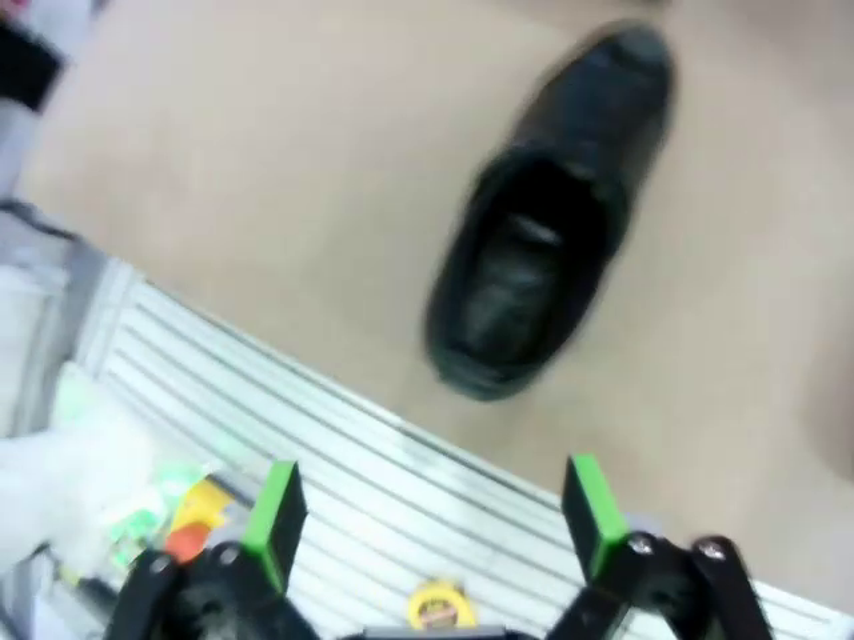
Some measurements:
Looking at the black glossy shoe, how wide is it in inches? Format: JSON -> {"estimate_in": 2.9}
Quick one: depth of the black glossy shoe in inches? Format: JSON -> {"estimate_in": 8.9}
